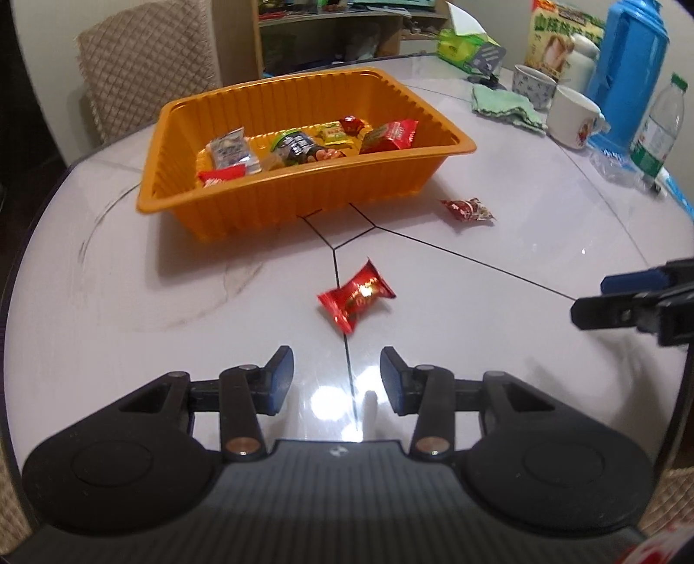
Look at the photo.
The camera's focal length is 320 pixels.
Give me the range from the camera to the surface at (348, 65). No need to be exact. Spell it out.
Twenty-two inches.
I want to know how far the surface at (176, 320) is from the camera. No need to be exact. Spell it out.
Nine inches.
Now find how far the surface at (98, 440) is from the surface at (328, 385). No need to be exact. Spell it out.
Six inches.
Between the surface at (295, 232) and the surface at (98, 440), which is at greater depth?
The surface at (295, 232).
